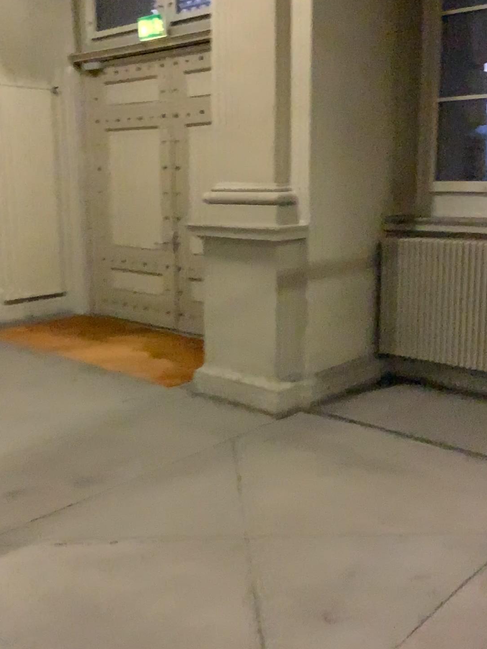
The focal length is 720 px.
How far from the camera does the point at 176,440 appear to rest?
14.9 feet

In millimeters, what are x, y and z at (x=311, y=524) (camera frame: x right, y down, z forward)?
(323, 953, 3495)

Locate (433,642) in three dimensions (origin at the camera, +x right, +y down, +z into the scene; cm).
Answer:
(68, 113, 264)

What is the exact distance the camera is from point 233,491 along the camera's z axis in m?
3.86

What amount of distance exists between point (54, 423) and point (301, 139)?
2508mm

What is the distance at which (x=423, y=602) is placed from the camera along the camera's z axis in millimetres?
2884

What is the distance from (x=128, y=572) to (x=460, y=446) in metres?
2.24

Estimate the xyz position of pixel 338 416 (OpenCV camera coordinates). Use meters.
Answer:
(0.65, 0.63, 5.00)

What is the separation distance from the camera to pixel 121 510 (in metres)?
3.61

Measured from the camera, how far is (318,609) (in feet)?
9.32

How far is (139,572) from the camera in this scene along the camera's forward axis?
3076 mm

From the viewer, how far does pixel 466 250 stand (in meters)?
5.00

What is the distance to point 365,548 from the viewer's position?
3.28 m

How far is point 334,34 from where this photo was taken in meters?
4.90

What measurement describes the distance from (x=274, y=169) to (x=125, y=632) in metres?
3.19
